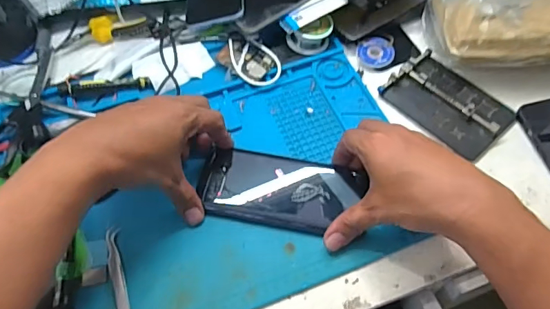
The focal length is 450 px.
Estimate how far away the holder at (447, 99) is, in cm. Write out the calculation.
Edges: (400, 68), (497, 139)
True size ≈ 13.5 cm
Size in pixels = √((497 - 400)² + (139 - 68)²) = 120 px
Depth = focal length × true size / size in pixels = 450 × 13.5 / 120 = 50.6 cm
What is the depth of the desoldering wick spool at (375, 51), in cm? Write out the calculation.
Edges: (356, 53), (395, 53)
True size ≈ 4.8 cm
Size in pixels = 395 - 356 = 39 px
Depth = focal length × true size / size in pixels = 450 × 4.8 / 39 = 55.4 cm
